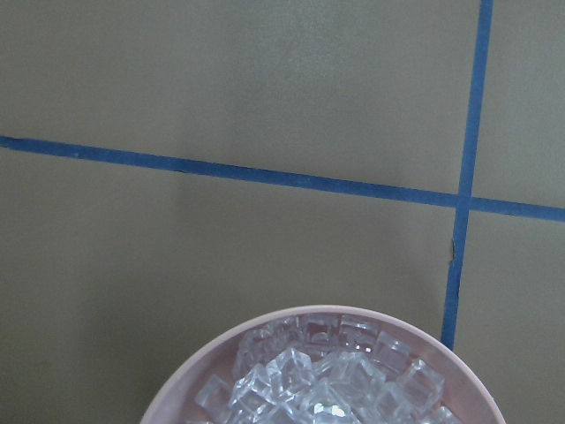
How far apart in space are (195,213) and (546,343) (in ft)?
0.919

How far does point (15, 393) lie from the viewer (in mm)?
293

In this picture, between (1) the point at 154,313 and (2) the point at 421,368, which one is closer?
(2) the point at 421,368

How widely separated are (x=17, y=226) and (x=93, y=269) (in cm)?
6.4

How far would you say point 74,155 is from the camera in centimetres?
30.0

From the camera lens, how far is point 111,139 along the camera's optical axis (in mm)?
301

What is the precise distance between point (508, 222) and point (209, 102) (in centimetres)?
24.2

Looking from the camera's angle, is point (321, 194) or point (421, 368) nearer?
point (421, 368)

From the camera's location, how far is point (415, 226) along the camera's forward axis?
30.6 cm

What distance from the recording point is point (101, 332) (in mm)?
297

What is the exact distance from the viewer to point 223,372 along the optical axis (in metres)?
0.265

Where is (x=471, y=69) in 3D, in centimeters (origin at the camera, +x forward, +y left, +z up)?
(31.1, -14.4, 10.8)

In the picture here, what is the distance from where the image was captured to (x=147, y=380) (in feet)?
0.973

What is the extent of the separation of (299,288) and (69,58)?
9.50 inches

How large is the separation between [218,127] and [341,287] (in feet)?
0.492

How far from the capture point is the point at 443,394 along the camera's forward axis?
249 millimetres

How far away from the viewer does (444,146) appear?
0.309 m

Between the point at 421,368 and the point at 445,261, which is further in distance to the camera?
the point at 445,261

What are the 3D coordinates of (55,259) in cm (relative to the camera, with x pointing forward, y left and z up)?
(29.7, 16.7, -3.5)

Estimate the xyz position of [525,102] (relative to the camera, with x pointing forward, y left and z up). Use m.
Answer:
(0.312, -0.185, 0.082)

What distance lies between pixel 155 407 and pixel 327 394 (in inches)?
3.94
